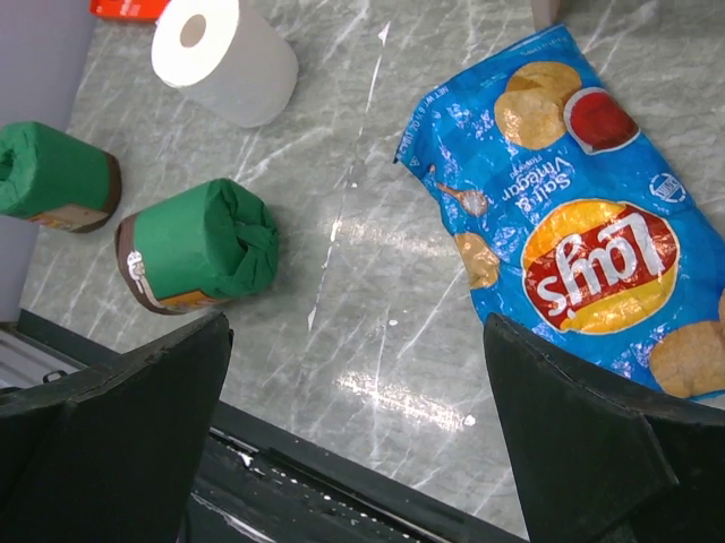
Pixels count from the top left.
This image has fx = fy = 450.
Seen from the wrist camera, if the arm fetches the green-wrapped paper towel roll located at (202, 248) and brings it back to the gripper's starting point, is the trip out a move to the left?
yes
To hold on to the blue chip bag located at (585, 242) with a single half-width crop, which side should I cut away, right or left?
left
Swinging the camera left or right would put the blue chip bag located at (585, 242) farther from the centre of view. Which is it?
left
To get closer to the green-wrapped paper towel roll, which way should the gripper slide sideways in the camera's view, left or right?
left
